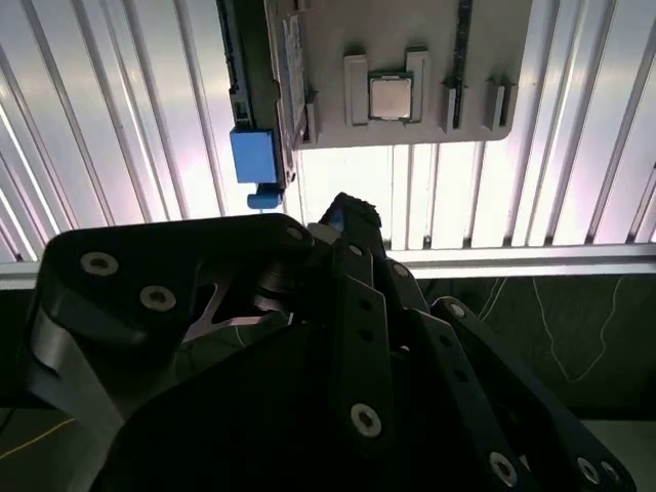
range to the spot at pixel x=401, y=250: 16.5 in.
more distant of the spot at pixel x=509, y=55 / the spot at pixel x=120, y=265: The spot at pixel x=509, y=55.
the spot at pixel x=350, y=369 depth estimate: 2.8 in.
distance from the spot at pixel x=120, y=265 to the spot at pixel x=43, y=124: 14.9 in.
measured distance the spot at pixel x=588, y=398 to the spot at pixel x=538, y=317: 22.6 in.
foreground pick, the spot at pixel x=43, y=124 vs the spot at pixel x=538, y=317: The spot at pixel x=43, y=124.
